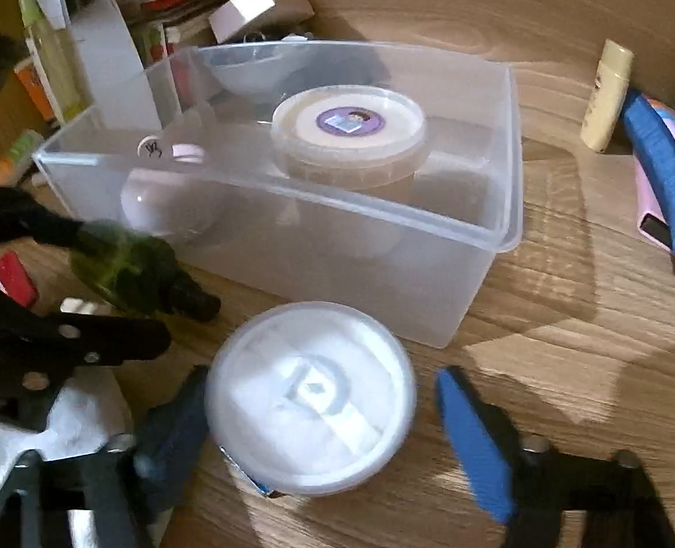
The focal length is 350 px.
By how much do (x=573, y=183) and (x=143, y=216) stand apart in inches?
10.92

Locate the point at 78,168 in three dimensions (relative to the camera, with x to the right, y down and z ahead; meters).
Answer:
(-0.132, -0.056, 0.142)

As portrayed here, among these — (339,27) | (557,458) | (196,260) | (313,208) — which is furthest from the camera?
(339,27)

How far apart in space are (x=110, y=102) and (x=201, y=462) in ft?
0.773

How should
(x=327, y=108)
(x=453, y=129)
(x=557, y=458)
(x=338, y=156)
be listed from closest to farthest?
(x=557, y=458) < (x=338, y=156) < (x=327, y=108) < (x=453, y=129)

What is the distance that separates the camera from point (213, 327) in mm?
160

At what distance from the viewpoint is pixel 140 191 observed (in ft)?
0.458

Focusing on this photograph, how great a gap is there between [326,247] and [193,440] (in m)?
0.074

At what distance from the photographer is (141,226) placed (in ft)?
0.542

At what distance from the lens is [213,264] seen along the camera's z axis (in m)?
0.171

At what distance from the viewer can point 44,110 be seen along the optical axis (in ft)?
1.031

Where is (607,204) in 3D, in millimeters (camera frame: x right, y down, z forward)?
(194, -51, 198)

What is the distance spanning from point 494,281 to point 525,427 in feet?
0.241

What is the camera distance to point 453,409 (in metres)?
0.098

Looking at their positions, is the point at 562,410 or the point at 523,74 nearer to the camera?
the point at 562,410

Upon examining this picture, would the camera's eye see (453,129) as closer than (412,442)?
No

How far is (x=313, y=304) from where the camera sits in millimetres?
122

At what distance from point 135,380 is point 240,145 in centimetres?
19.1

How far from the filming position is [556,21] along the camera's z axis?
20.5 centimetres

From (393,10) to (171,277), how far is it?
30.2 cm

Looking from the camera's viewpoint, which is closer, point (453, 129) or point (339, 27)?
point (453, 129)

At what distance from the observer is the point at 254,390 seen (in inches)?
4.12

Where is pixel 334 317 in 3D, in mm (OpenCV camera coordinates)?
(-1, 15, 118)
